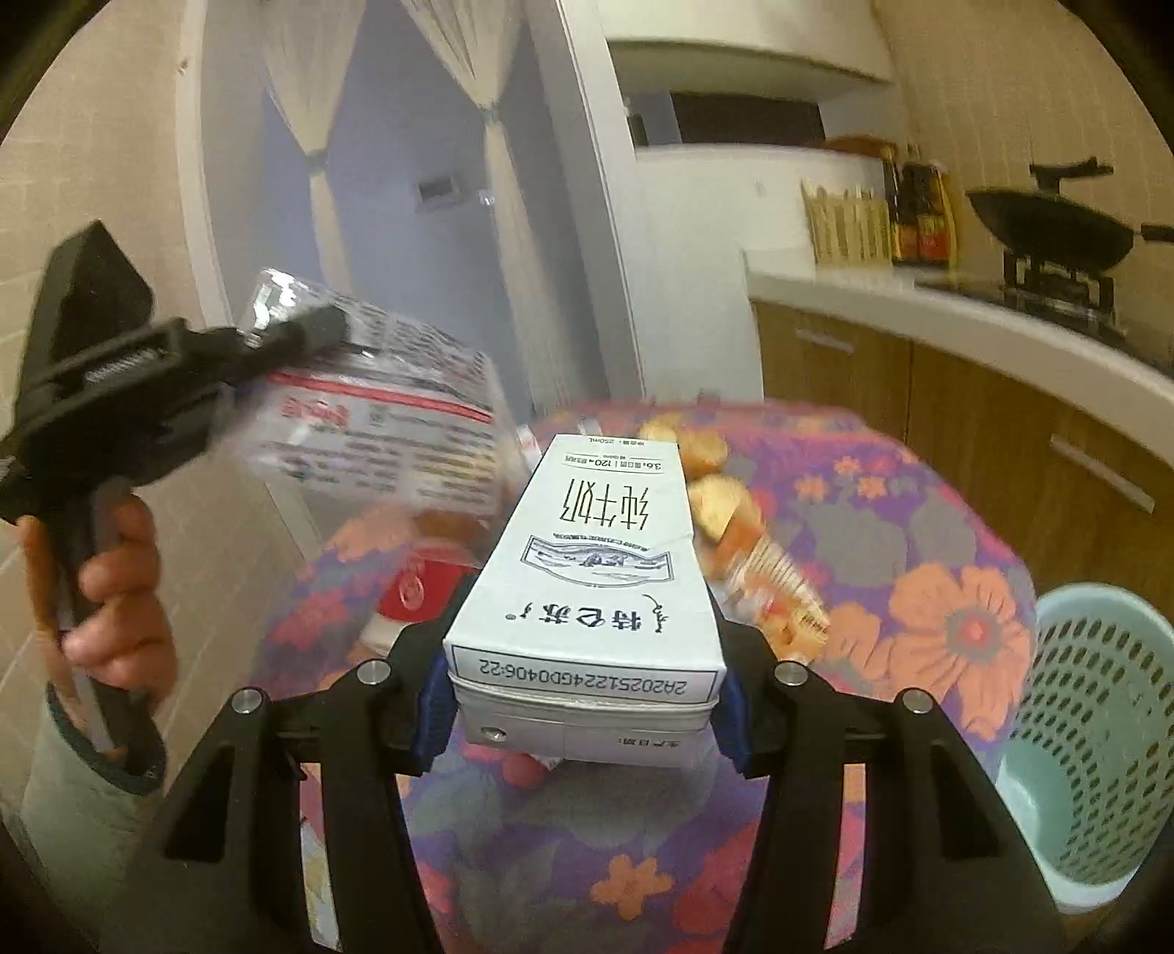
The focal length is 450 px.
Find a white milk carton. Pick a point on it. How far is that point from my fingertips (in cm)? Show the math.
Where the fingertips would meet: pixel (589, 602), depth ≈ 12.9 cm
White milk carton: pixel (580, 647), depth ≈ 7.9 cm
Forward = object depth − fingertip depth = 7.9 − 12.9 = -5.0 cm
Right of the fingertips ≈ -0.2 cm
Down from the fingertips ≈ -0.5 cm
Straight-line distance = √(forward² + right² + down²) = √((-5.0)² + (-0.2)² + (-0.5)²) = 5.0 cm
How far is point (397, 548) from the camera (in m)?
0.37
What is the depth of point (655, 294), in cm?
74.7
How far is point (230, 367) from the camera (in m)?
0.13
